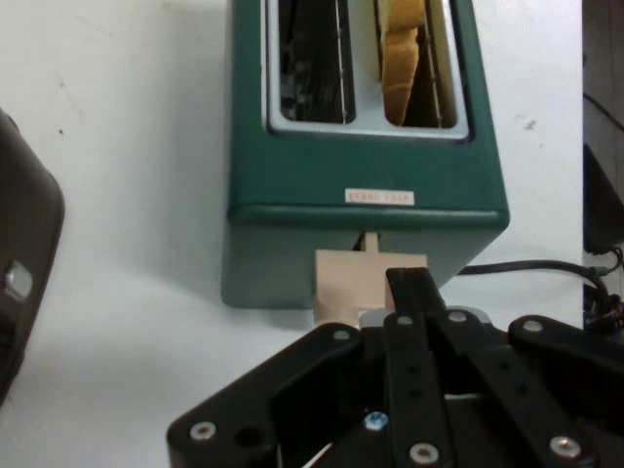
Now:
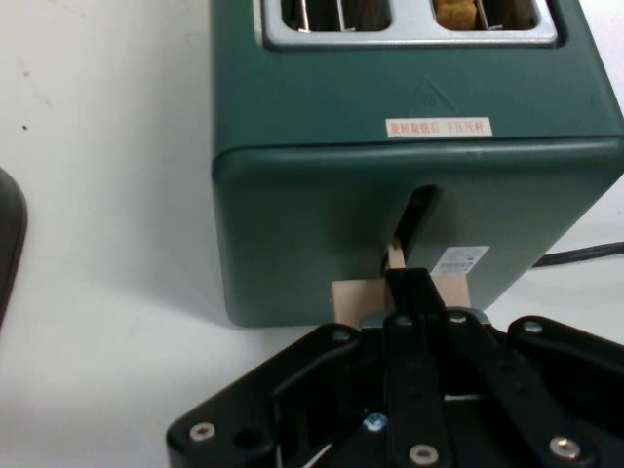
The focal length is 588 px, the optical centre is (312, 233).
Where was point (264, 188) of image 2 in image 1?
[261, 228]
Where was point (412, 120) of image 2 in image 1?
[363, 190]
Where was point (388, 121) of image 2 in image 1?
[347, 190]
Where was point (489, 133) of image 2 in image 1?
[412, 203]
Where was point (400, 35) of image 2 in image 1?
[360, 127]
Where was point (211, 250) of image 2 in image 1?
[209, 244]
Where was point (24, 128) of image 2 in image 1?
[61, 132]
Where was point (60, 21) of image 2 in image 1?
[91, 39]
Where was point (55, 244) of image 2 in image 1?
[85, 232]
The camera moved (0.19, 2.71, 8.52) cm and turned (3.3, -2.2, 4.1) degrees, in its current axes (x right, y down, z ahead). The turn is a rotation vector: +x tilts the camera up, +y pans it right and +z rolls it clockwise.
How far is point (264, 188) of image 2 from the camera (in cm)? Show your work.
In image 1: (261, 228)
Lens distortion: small
With the camera's turn undone = (261, 228) rotated by (-3.3, 2.2, -4.1) degrees = (285, 265)
Parallax in y = 265 − 188 = 77 px
Pixels from centre = 265 − 233 = 32 px
Depth = (focal length × move down − pixels from centre × move ahead) ÷ parallax = (588 × 2.71 − 32 × 8.52) ÷ 77 = (1593.48 − 272.64) ÷ 77 = 1320.84 ÷ 77 = 17.2 cm
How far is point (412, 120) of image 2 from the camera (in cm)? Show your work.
In image 1: (363, 190)
Lens distortion: small
With the camera's turn undone = (363, 190) rotated by (-3.3, 2.2, -4.1) degrees = (384, 219)
Parallax in y = 219 − 120 = 99 px
Pixels from centre = 219 − 233 = -14 px
Depth = (focal length × move down − pixels from centre × move ahead) ÷ parallax = (588 × 2.71 − (-14) × 8.52) ÷ 99 = (1593.48 − (-119.28)) ÷ 99 = 1712.76 ÷ 99 = 17.3 cm
